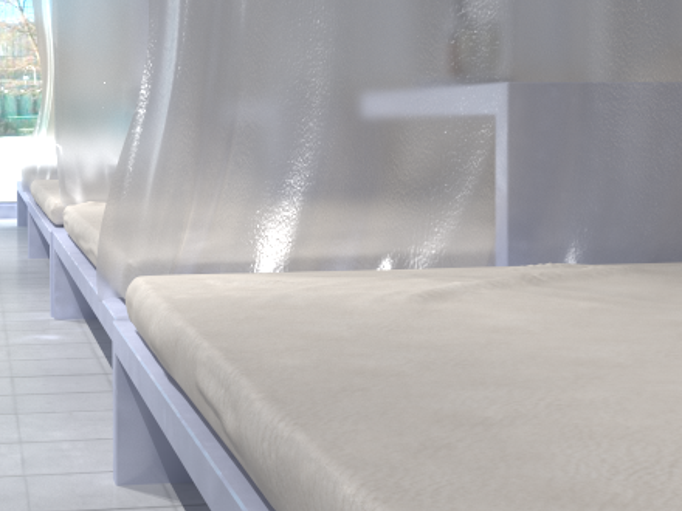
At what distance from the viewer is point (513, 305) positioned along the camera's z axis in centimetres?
200

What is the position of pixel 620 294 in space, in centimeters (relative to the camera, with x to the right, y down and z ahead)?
(42, 6, 215)

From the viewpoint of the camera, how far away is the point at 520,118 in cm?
270

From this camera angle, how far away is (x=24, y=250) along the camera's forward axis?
23.8 feet

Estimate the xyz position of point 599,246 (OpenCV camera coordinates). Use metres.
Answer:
(0.51, -0.02, 2.81)

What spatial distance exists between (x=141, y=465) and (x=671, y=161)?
3.99ft

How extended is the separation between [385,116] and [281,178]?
24cm

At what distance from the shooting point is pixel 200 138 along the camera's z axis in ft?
8.39

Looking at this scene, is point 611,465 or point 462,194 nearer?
point 611,465

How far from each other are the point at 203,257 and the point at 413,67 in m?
0.56

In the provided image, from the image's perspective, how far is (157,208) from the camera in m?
2.56

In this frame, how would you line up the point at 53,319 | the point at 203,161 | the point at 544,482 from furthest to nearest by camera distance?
1. the point at 53,319
2. the point at 203,161
3. the point at 544,482

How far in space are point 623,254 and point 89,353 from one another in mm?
1769

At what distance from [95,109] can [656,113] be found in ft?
7.92

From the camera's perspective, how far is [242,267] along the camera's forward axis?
262 cm

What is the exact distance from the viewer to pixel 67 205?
183 inches

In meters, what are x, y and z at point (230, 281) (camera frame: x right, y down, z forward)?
(-0.18, 0.04, 2.28)

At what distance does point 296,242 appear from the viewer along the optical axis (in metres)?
2.60

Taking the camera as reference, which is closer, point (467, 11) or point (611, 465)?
point (611, 465)

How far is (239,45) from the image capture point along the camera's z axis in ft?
8.53

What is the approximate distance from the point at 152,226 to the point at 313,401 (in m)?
1.29

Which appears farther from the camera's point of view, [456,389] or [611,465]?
[456,389]

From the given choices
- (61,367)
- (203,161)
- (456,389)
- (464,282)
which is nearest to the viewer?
(456,389)
